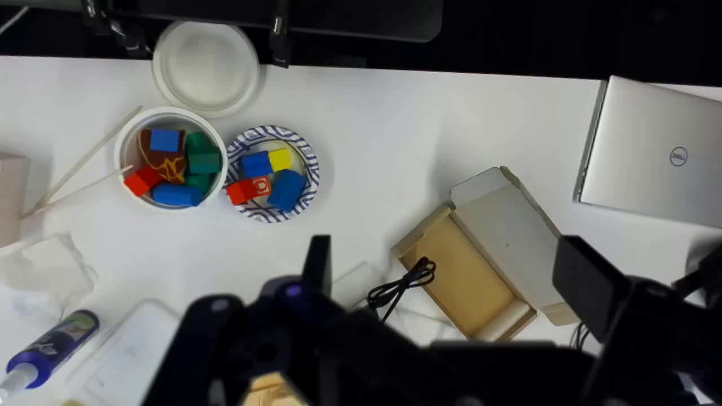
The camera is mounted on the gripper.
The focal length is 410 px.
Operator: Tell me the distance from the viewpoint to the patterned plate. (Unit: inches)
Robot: 25.8 inches
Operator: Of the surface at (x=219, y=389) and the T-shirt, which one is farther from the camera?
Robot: T-shirt not visible
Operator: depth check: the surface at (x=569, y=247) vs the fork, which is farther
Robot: No fork visible
